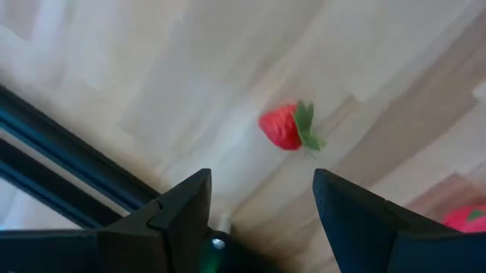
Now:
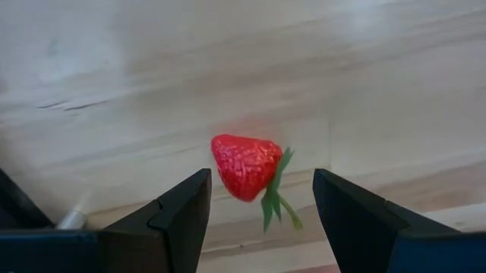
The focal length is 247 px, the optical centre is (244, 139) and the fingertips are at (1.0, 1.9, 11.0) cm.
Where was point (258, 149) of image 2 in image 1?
[281, 113]
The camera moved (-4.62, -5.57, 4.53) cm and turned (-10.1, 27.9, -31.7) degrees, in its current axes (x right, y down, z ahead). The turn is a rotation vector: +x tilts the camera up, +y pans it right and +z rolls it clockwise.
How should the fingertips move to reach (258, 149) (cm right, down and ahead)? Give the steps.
Same point in image 1: (281, 113)
Lens distortion: small
Without the rotation = (281, 113) rotated by (10.1, -27.9, 31.7) degrees = (184, 58)
Disparity in y = 58 - 149 = -91 px
Pixels from centre = 58 - 139 = -81 px
Depth = (focal length · move down - pixels from centre · move ahead) / disparity = (247 · (-5.57) - (-81) · 4.53) / (-91) = (-1375.79 - (-366.93)) / (-91) = -1008.86 / (-91) = 11.1 cm
Right of the camera = (x - centre x) · depth / focal length = (258 - 244) · 11.1 / 247 = 0.6 cm
Down from the camera = (y - centre y) · depth / focal length = (149 - 139) · 11.1 / 247 = 0.4 cm
From the fingertips = (right, down, depth) - fingertips = (0.6, 0.4, 11.1) - (1.0, 1.9, 11.0) = (-0.4, -1.5, 0.1) cm
Between the fingers? maybe
